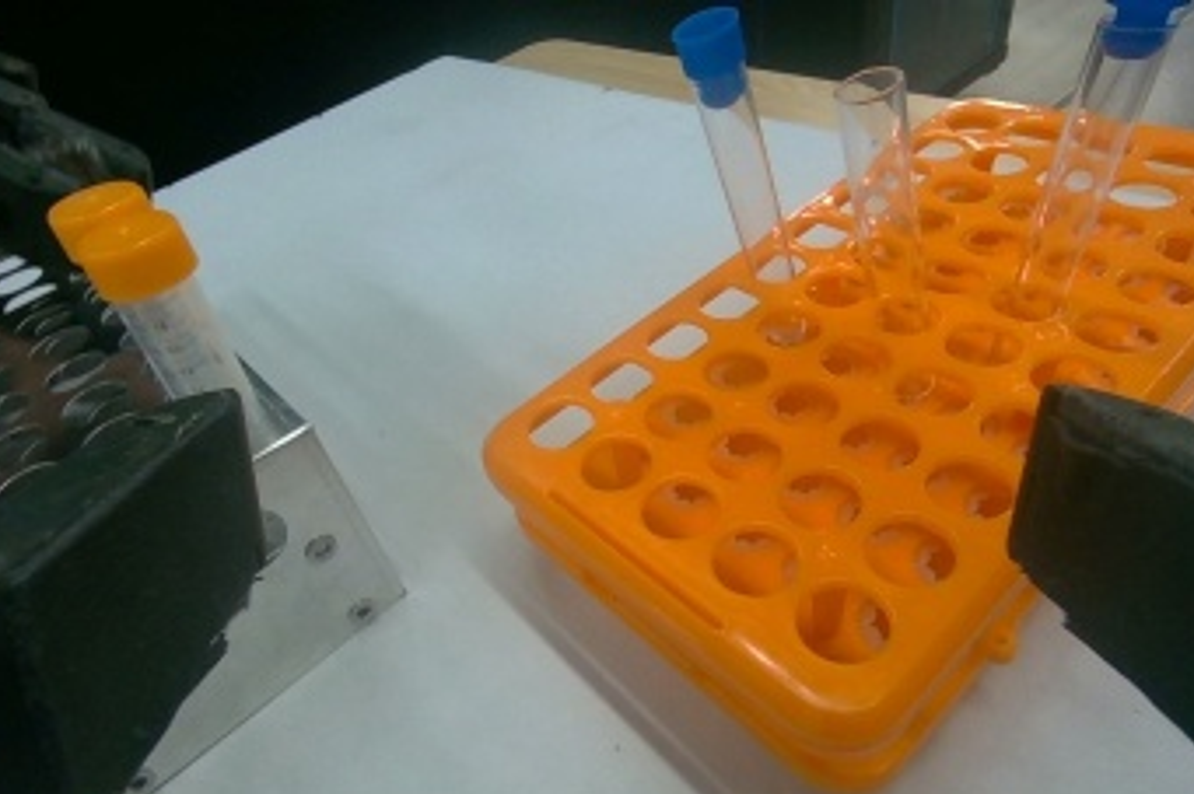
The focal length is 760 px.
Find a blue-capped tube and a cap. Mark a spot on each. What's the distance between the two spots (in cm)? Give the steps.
Blue-capped tube: pixel (1052, 253), depth ≈ 19.8 cm
Cap: pixel (141, 260), depth ≈ 15.4 cm
Gap across the image ≈ 21.3 cm
Depth gap = 19.8 − 15.4 = 4.4 cm
Total distance = √(gap across the image² + depth gap²) = √(21.3² + 4.4²) = 21.7 cm
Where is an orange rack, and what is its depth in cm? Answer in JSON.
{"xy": [758, 470], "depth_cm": 18.7}
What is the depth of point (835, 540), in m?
0.164
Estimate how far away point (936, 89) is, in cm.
166.5
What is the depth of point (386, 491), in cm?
27.2
